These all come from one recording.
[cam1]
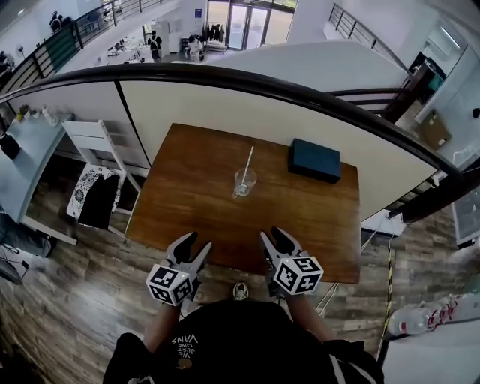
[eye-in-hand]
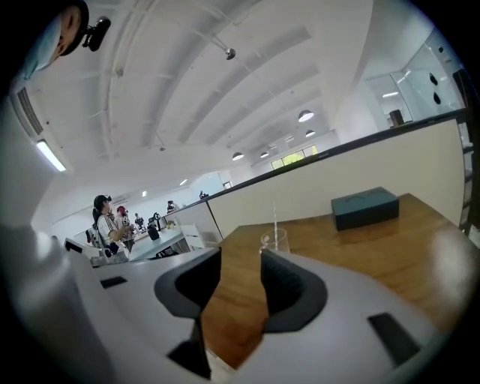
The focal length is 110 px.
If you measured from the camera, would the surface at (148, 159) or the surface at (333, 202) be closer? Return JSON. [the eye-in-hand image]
{"value": "surface at (333, 202)"}
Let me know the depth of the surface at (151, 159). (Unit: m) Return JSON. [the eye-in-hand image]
{"value_m": 3.44}
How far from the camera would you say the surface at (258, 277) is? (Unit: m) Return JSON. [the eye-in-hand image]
{"value_m": 0.30}
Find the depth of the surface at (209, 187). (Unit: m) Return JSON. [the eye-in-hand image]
{"value_m": 5.44}
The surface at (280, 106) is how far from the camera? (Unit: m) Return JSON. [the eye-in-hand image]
{"value_m": 3.66}
